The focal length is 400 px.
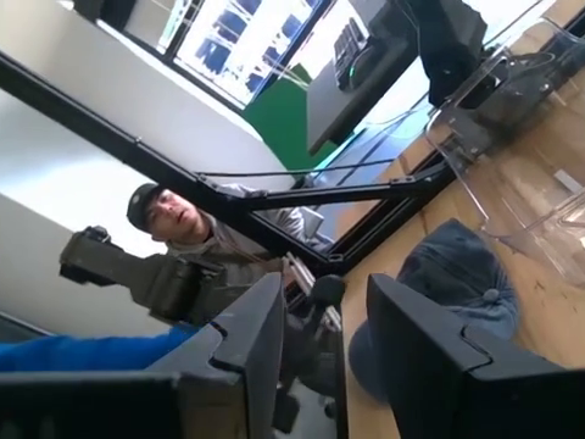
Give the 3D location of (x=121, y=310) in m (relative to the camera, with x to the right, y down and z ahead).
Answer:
(-1.177, 0.624, 2.696)

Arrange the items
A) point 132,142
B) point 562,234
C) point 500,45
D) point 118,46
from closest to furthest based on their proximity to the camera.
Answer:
1. point 562,234
2. point 500,45
3. point 132,142
4. point 118,46

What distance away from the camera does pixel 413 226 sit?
60.7cm

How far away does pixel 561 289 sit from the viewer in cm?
35.8

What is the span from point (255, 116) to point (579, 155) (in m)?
3.264

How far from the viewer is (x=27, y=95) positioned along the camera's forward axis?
0.516 metres

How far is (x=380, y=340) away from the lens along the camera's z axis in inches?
3.68

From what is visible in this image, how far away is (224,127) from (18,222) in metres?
1.816

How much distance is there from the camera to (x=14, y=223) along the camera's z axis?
243.7 centimetres

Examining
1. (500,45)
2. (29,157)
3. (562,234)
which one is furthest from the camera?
(29,157)

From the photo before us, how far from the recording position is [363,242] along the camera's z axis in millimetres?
678

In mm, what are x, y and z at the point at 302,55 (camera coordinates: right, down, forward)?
(88, -1401, 3370)

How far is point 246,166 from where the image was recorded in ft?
12.283

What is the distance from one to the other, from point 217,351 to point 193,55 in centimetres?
385.2

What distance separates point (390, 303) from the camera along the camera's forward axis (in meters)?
0.085

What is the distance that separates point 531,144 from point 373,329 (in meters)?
0.491

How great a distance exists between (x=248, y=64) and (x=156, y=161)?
3212mm

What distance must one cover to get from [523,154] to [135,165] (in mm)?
526

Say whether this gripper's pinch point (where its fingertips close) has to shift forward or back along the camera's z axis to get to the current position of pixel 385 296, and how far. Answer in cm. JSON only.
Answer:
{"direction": "back", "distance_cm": 2.1}

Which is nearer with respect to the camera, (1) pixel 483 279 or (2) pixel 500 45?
(1) pixel 483 279

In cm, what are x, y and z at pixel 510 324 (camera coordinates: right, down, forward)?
(20.1, 9.8, 36.2)

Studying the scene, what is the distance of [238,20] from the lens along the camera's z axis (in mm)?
3349

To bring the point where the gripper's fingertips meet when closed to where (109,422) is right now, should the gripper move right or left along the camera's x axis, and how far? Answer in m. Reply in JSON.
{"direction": "left", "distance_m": 0.027}

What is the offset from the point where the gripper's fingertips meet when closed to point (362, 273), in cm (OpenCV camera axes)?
(10.6, 7.1, 55.0)

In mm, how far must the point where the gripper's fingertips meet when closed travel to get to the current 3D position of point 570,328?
326

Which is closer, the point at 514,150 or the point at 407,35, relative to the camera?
the point at 514,150

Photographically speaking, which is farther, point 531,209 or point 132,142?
point 132,142
